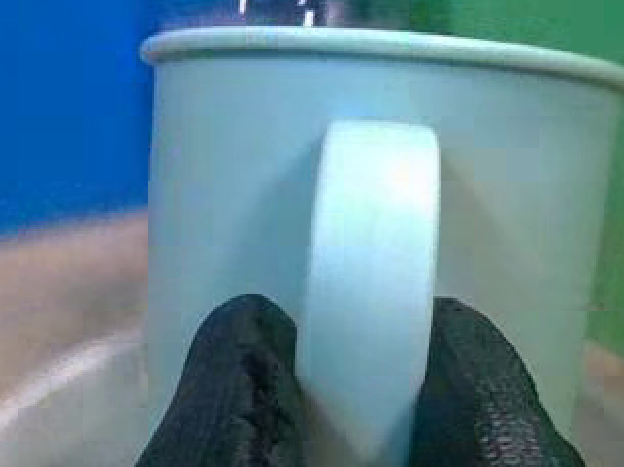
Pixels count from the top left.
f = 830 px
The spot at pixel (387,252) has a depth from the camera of 7.8 centimetres.
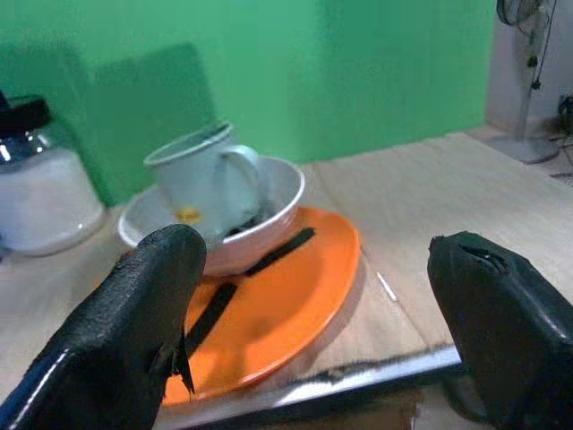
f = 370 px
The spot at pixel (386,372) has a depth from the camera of 22.1 centimetres.
